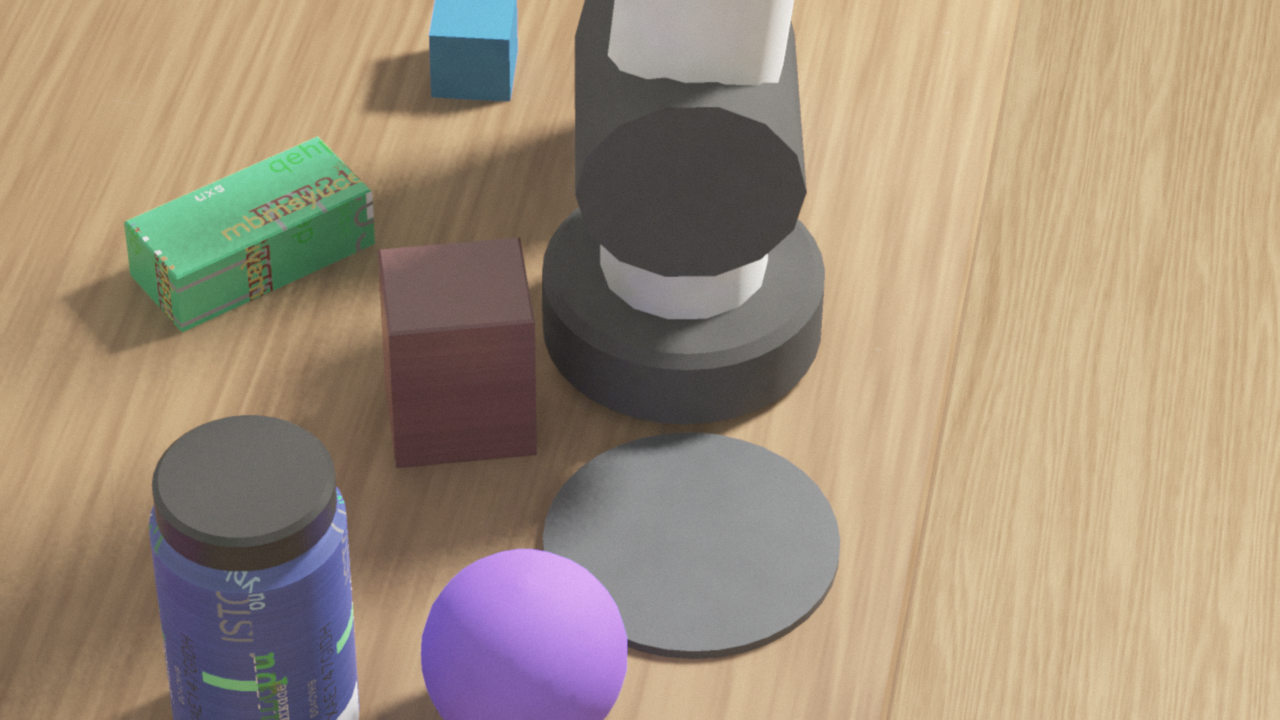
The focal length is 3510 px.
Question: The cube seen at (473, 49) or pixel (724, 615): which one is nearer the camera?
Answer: Pixel (724, 615)

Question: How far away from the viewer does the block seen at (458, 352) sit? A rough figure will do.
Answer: 4 feet

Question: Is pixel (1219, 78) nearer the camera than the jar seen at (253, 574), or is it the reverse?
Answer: The jar seen at (253, 574)

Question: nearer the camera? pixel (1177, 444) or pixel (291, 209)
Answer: Pixel (291, 209)

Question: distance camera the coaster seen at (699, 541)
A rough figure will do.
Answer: 4 feet

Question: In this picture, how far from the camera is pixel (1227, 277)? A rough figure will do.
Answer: 8 feet

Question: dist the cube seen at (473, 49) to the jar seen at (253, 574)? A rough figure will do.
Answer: 1 foot

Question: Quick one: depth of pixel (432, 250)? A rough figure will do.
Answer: 4 feet

